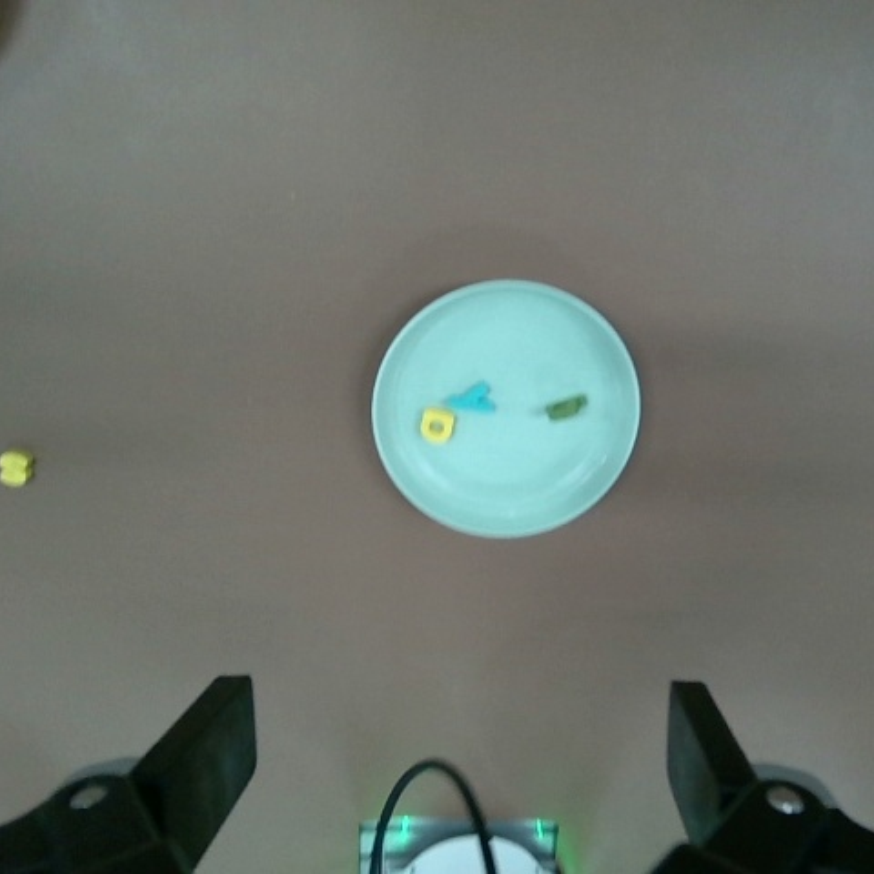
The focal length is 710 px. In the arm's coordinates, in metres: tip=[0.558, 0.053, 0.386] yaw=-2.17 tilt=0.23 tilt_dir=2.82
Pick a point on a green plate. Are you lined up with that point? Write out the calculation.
Green plate: pixel (581, 476)
Where the gripper would land: (462, 353)
Error right in the image ≈ 0.091 m
Error up in the image ≈ -0.100 m
Image right, in the arm's axes = (cos(yaw), sin(yaw)) = (cos(-2.17), sin(-2.17)) = (-0.564, -0.826)
Image up, in the arm's axes = (-sin(yaw), cos(yaw)) = (0.826, -0.564)
Move = error right × image right + error up × image up = 0.091 × (-0.564, -0.826) + (-0.100) × (0.826, -0.564) = (-0.134, -0.019) m
Target = tip + move = (0.558, 0.053) + (-0.134, -0.019) = (0.424, 0.034) m
Length of the move = √((-0.134)² + (-0.019)²) = 0.135 m
Lined up (within 0.02 m)? 0.135 ≥ 0.02, so no
